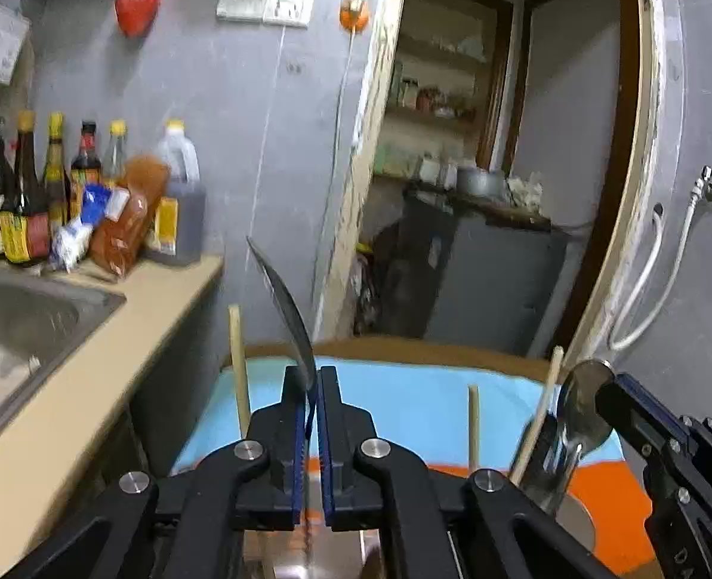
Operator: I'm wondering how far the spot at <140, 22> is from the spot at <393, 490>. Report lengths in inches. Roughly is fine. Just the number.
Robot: 29
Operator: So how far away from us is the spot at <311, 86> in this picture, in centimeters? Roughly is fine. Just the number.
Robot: 58
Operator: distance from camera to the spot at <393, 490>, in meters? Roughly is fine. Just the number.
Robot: 0.07
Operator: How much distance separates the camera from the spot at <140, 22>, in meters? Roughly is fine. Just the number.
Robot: 0.44
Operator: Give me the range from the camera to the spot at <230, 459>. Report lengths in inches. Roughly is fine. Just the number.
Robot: 3
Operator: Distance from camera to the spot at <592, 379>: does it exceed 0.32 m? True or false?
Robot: False
